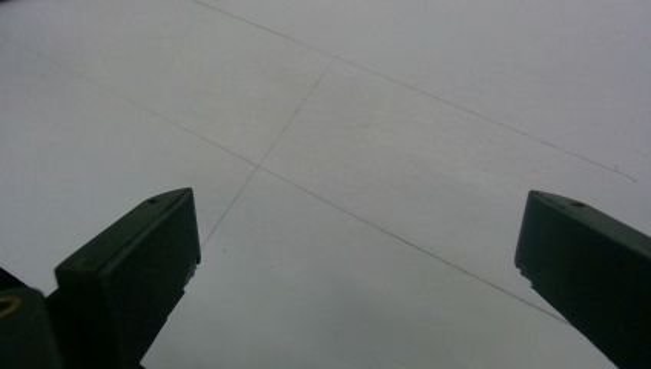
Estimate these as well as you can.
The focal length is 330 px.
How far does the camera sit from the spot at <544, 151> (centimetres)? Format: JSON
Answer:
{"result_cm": 19.3}
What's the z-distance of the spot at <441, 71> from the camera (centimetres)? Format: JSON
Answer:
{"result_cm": 21.7}
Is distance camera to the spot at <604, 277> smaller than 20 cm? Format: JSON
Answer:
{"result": true}
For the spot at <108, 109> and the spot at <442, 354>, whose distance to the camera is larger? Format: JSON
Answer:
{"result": "spot at <108, 109>"}
